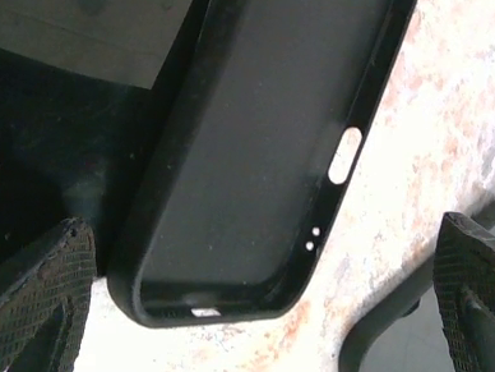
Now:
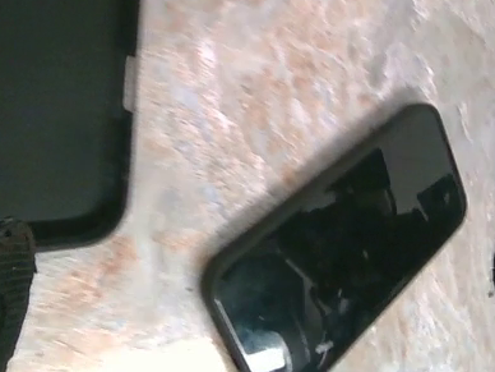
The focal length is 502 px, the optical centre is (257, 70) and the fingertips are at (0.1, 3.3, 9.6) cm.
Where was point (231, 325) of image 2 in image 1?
out of view
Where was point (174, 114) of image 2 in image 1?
[367, 185]
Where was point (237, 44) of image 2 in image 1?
[420, 123]
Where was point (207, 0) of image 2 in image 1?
[413, 78]
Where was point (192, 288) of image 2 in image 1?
[334, 354]
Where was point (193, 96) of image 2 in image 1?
[382, 170]
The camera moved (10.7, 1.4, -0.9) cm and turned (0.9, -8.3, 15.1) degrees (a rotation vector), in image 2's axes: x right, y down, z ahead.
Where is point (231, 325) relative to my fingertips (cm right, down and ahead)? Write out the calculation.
Match in image 1: out of view, so can't triangulate
Depth: about 18.6 cm
Right of the camera = (x - centre x) * depth / focal length = (231 - 257) * 18.6 / 502 = -1.0 cm
Down from the camera = (y - centre y) * depth / focal length = (325 - 70) * 18.6 / 502 = 9.4 cm
Offset = (right, down, depth) - fingertips = (-1.0, 9.4, 18.6) - (0.1, 3.3, 9.6) = (-1.1, 6.1, 9.0) cm
Between the fingers? no
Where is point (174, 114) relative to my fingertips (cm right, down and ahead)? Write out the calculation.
Match in image 1: (367, 185)
Lens distortion: small
With the camera's turn undone = (367, 185) rotated by (-0.9, 8.3, -15.1) degrees = (475, 155)
Disparity in x = 475 - 174 = 301 px
Pixels from centre = 475 - 257 = 218 px
Depth = (focal length * move right - pixels from centre * move ahead) / disparity = (502 * 10.7 - 218 * (-0.9)) / 301 = (5371.4 - (-196.2)) / 301 = 5567.6 / 301 = 18.5 cm
Right of the camera = (x - centre x) * depth / focal length = (174 - 257) * 18.5 / 502 = -3.1 cm
Down from the camera = (y - centre y) * depth / focal length = (114 - 70) * 18.5 / 502 = 1.6 cm
Offset = (right, down, depth) - fingertips = (-3.1, 1.6, 18.5) - (0.1, 3.3, 9.6) = (-3.2, -1.7, 8.9) cm
Between the fingers? no
